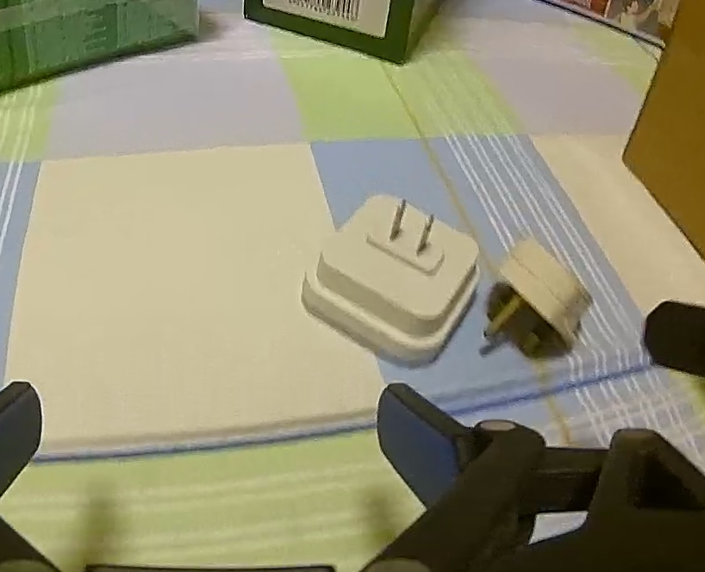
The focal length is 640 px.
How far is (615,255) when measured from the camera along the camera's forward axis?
0.334 metres

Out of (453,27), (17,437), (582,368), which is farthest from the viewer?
(453,27)

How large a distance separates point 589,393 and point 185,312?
17.8 cm

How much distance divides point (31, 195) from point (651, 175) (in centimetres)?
36.2

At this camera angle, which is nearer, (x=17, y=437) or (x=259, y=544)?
(x=17, y=437)

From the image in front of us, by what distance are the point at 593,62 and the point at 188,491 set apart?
1.541 feet

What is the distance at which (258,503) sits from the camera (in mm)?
210

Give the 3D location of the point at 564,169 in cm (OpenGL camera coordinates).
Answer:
(13.3, 6.8, -37.8)

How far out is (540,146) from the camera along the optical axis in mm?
391

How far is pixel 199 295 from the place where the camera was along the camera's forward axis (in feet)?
0.869

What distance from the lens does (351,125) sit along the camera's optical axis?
1.208 feet

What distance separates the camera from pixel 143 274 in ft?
0.875

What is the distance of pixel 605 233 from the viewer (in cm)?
34.4

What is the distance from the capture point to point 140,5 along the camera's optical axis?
35.7cm

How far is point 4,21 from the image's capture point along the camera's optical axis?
30.0 cm

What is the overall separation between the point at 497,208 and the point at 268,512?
0.206 meters

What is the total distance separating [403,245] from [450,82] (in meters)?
0.211

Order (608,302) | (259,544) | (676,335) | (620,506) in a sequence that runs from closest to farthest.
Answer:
(620,506) < (676,335) < (259,544) < (608,302)

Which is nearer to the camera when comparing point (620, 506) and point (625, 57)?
point (620, 506)

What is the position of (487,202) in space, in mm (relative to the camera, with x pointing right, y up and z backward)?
(74, 44, -342)

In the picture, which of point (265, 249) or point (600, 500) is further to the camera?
point (265, 249)

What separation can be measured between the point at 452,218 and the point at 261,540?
0.191 metres

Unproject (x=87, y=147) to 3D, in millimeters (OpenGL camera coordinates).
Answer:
(-139, 74, -315)
